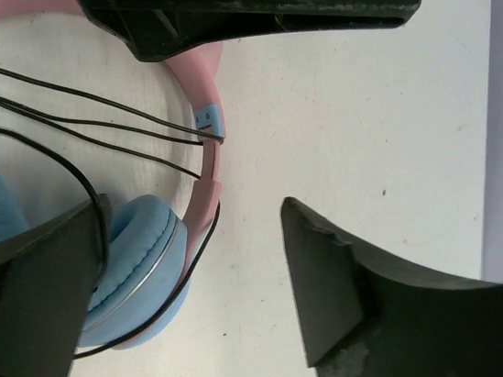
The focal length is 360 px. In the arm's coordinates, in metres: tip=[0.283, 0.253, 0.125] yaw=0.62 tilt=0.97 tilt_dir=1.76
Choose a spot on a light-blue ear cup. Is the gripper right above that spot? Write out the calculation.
Light-blue ear cup: at (147, 233)
Going straight down, the gripper lands at: (118, 184)
Offset right in the picture ~ -0.004 m
Offset up in the picture ~ -0.019 m
Picture right, in the arm's axes = (cos(yaw), sin(yaw)) = (cos(0.62), sin(0.62)) = (0.814, 0.581)
Picture up, in the arm's axes = (-sin(yaw), cos(yaw)) = (-0.581, 0.814)
Move = offset right * picture right + offset up * picture up = -0.004 * (0.814, 0.581) + (-0.019) * (-0.581, 0.814) = (0.008, -0.018) m
Goal = tip + move = (0.283, 0.253) + (0.008, -0.018) = (0.291, 0.235) m
Distance to move = sqrt(0.008**2 + (-0.018)**2) = 0.01970 m
Lined up (within 0.02 m)? 0.01970 < 0.02, so yes
